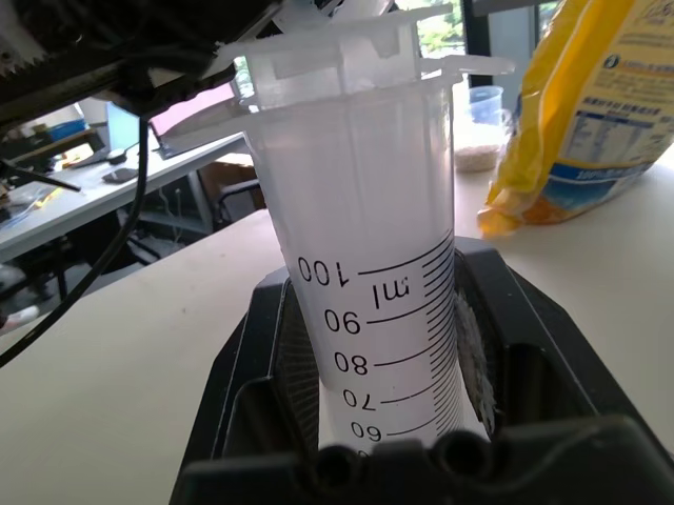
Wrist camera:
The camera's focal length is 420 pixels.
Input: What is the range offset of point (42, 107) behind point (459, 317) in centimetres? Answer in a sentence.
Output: The depth of point (42, 107) exceeds that of point (459, 317) by 2.1 cm.
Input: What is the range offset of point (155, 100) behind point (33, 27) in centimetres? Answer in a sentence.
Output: The depth of point (155, 100) exceeds that of point (33, 27) by 2.3 cm.
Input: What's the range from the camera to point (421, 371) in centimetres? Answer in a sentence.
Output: Point (421, 371) appears at a camera distance of 8.0 cm.
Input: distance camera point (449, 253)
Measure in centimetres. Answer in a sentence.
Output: Along the camera's viewing axis, point (449, 253) is 7.6 cm out.
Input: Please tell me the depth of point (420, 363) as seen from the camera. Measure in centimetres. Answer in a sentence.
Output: Along the camera's viewing axis, point (420, 363) is 7.9 cm out.
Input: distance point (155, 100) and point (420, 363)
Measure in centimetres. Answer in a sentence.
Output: Going straight from point (155, 100) to point (420, 363) covers 10.1 cm.
